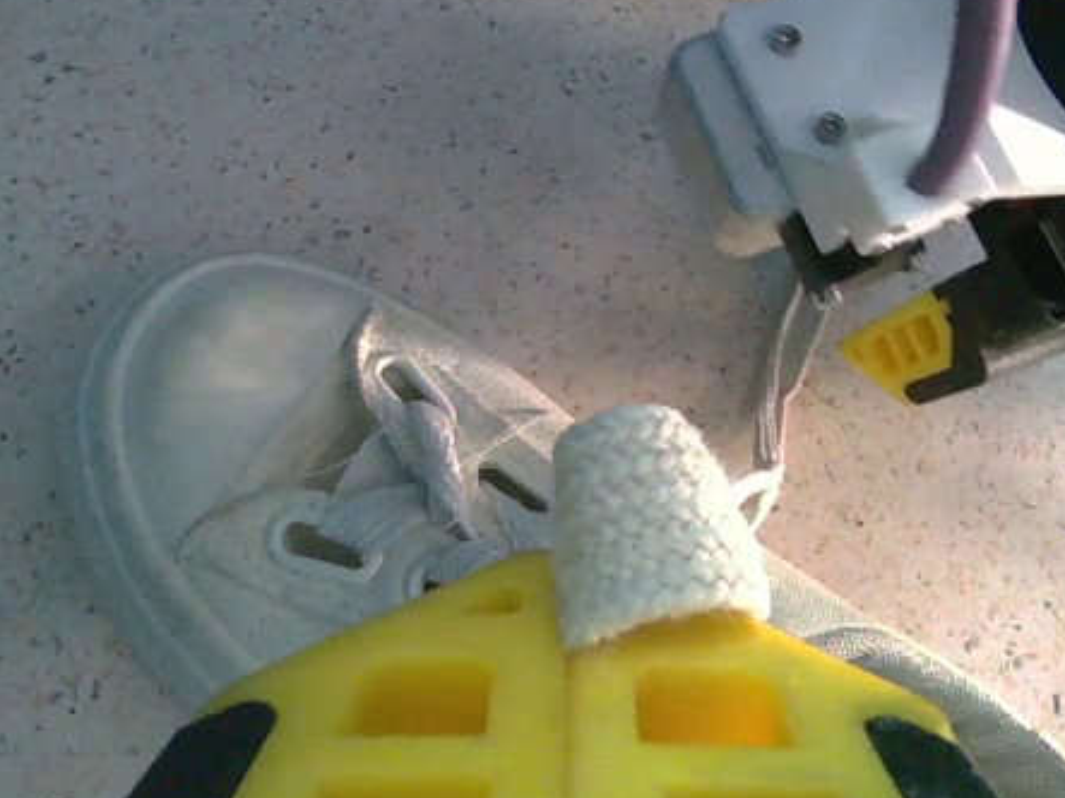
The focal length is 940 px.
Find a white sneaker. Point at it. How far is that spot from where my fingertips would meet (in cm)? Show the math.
Where the fingertips would meet: at (567, 614), depth ~ 9.3 cm
White sneaker: at (306, 457), depth ~ 19.3 cm
Forward = object depth - fingertip depth = 19.3 - 9.3 = 10.0 cm
Right of the fingertips ~ -5.3 cm
Down from the fingertips ~ 0.5 cm
Distance = sqrt(forward**2 + right**2 + down**2) = sqrt(10.0**2 + (-5.3)**2 + 0.5**2) = 11.3 cm
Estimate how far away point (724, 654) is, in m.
0.07
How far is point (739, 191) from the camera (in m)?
0.17
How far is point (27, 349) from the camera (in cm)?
23.7
